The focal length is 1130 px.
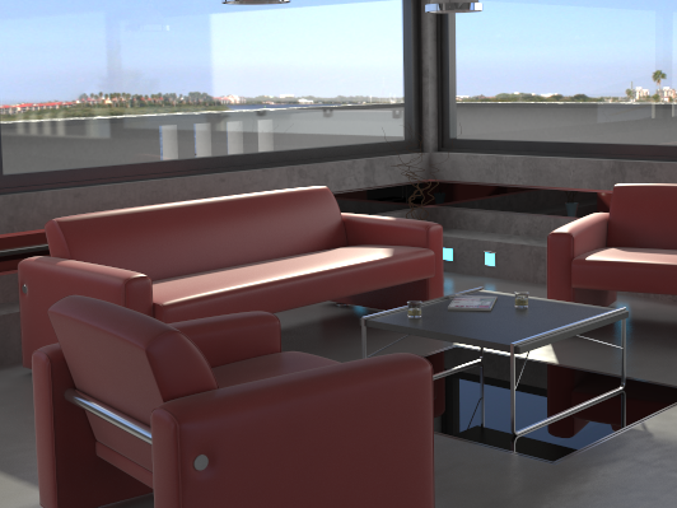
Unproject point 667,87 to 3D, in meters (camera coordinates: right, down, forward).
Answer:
(2.52, -1.27, 8.51)

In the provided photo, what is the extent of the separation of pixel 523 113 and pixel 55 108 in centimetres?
399

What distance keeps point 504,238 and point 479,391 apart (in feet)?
11.4

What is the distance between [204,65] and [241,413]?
508 cm

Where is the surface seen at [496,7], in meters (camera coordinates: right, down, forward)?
(1.35, -2.10, 9.49)

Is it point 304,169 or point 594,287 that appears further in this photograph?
point 304,169

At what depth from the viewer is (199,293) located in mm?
6092

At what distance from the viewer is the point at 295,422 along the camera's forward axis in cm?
368

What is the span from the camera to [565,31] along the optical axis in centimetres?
905

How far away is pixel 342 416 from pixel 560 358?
308 centimetres

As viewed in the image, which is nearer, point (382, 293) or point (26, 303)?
point (26, 303)

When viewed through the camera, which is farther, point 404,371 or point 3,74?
point 3,74

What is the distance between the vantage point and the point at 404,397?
12.9 ft

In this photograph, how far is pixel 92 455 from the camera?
4.36 meters

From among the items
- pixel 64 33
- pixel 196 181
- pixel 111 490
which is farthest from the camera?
pixel 196 181

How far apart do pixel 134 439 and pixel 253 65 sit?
5028mm

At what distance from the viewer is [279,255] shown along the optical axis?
7.51 metres

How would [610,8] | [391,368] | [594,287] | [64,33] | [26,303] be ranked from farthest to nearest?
1. [610,8]
2. [64,33]
3. [594,287]
4. [26,303]
5. [391,368]

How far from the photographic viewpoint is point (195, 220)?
7.08m

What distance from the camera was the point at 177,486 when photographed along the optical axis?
347 cm

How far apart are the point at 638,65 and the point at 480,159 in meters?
1.60

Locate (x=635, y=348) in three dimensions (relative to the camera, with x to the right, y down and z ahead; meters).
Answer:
(1.79, 0.57, 6.78)

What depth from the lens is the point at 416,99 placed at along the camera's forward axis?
9914 mm
